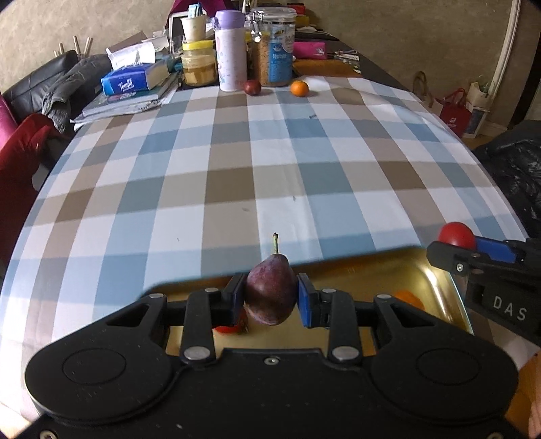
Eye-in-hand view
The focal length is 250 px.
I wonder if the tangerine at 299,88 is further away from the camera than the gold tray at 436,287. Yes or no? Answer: Yes
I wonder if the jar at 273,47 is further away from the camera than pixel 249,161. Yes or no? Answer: Yes
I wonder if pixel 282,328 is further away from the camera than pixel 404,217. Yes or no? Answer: No
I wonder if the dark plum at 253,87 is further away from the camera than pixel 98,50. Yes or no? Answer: No
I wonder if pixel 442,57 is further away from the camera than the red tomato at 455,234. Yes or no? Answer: Yes
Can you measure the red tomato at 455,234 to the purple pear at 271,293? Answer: 14 cm
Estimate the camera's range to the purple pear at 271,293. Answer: 13 cm
